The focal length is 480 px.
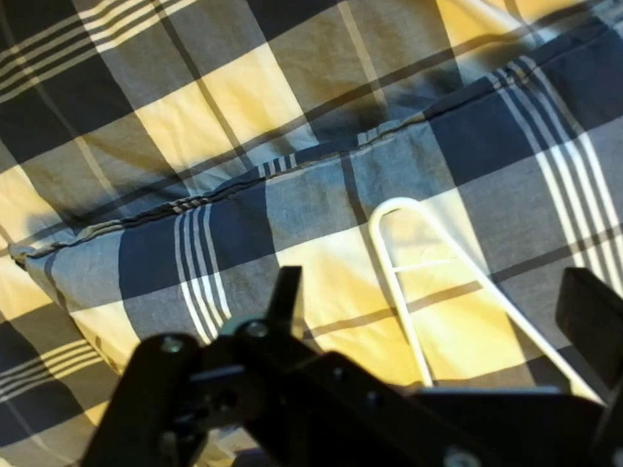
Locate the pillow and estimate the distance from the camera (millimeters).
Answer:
(336, 176), 404 millimeters

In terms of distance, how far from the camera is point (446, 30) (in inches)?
16.93

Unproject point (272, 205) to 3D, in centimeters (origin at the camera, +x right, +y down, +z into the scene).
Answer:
(-3.4, -2.5, 41.9)

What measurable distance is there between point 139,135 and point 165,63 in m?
0.08

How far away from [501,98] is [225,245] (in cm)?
26.3

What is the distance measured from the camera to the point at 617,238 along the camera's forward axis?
0.34m

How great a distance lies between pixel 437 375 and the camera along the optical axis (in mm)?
391

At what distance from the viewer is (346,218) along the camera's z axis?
0.39 m

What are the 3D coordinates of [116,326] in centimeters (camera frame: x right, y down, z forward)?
(-18.1, 8.7, 45.4)

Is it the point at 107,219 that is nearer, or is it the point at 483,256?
the point at 483,256

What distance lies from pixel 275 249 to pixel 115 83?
253 mm

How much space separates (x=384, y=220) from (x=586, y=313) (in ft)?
0.78

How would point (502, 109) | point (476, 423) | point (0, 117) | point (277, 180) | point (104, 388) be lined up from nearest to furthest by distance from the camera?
point (476, 423)
point (502, 109)
point (277, 180)
point (0, 117)
point (104, 388)

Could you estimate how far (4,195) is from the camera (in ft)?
1.87

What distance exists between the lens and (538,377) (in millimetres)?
371

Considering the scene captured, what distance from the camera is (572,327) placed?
0.14 m

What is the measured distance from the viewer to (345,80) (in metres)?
0.46

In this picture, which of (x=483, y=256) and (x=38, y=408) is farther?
(x=38, y=408)
